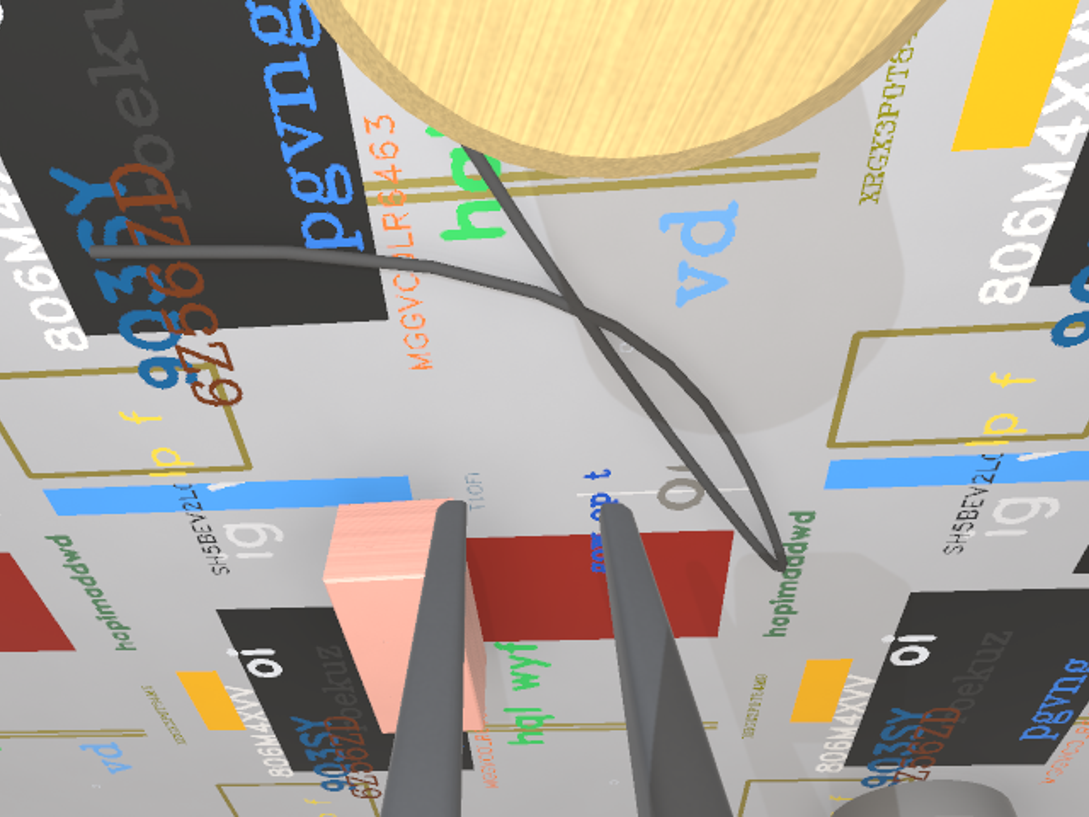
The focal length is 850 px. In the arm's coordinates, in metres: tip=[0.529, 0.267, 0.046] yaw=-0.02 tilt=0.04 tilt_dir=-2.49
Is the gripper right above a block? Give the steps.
Block: pixel (388, 599)
Going straight down, the gripper lands at: (528, 189)
Offset right in the image ~ -0.037 m
Offset up in the image ~ -0.128 m
Image right, in the arm's axes = (cos(yaw), sin(yaw)) = (cos(-0.02), sin(-0.02)) = (1.000, -0.020)
Image up, in the arm's axes = (-sin(yaw), cos(yaw)) = (0.020, 1.000)
Move = offset right * image right + offset up * image up = -0.037 * (1.000, -0.020) + (-0.128) * (0.020, 1.000) = (-0.040, -0.127) m
Target = tip + move = (0.529, 0.267) + (-0.040, -0.127) = (0.489, 0.140) m
Length of the move = sqrt((-0.040)**2 + (-0.127)**2) = 0.133 m
Lined up (within 0.02 m)? 0.133 >= 0.02, so no
